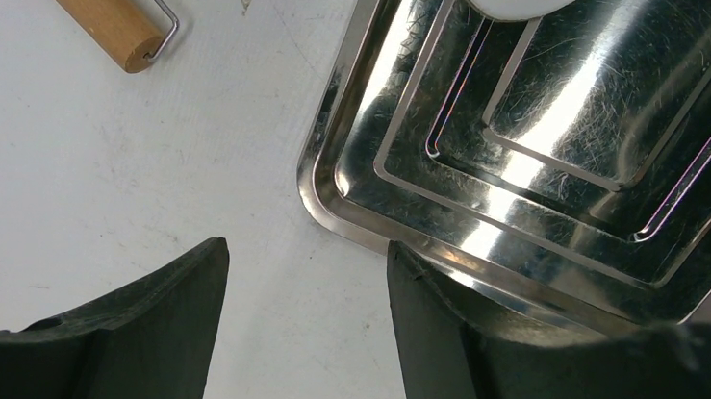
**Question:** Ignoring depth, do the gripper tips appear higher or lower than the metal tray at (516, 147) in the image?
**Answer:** Lower.

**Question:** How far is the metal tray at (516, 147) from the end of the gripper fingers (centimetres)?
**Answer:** About 14.6 centimetres.

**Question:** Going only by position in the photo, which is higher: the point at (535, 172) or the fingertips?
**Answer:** The point at (535, 172).

